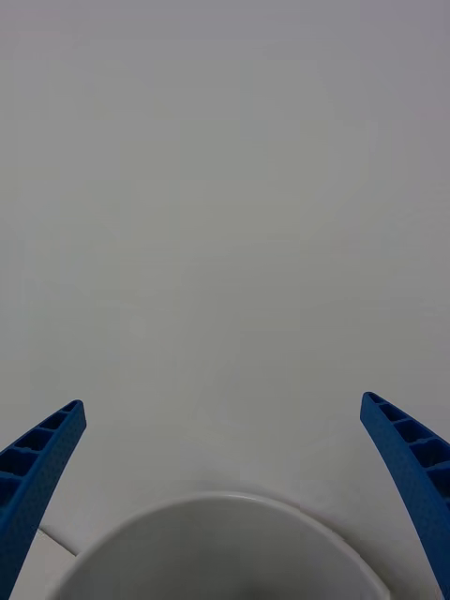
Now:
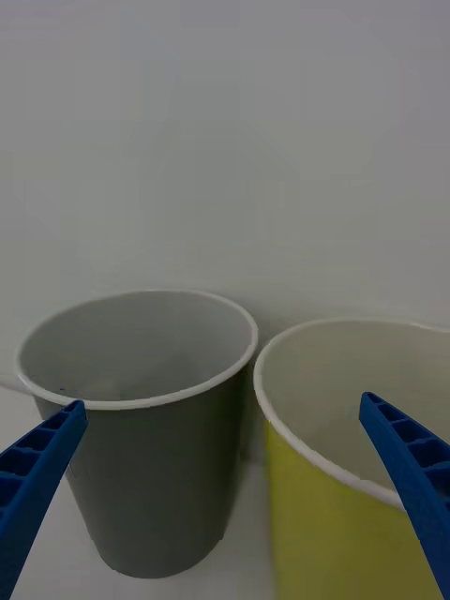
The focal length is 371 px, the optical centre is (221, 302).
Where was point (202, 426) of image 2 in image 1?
out of view
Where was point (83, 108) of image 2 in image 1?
[158, 234]
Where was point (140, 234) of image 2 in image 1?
[222, 412]
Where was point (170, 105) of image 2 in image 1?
[293, 250]
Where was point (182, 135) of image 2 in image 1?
[308, 296]
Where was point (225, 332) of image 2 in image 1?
out of view
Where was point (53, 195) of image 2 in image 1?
[107, 333]
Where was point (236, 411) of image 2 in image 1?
out of view
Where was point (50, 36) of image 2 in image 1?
[123, 137]
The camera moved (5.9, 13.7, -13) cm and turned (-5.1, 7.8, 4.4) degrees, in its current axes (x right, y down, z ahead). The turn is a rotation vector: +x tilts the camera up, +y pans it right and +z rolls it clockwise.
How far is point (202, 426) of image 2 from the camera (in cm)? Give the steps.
Same point in image 1: out of view, so can't triangulate
Depth ≈ 28.0 cm
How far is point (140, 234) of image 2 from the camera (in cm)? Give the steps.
Same point in image 1: (222, 412)
Lens distortion: small
Without the rotation = (222, 412) rotated by (5.1, -7.8, -4.4) degrees = (179, 379)
Shift in y = 379 − 234 = 145 px
Pixels from centre = 379 − 302 = 77 px
Depth = (focal length × move down − pixels from centre × move ahead) / shift = (371 × 13.7 − 77 × (-13)) / 145 = (5082.7 − (-1001)) / 145 = 6083.7 / 145 = 42.0 cm
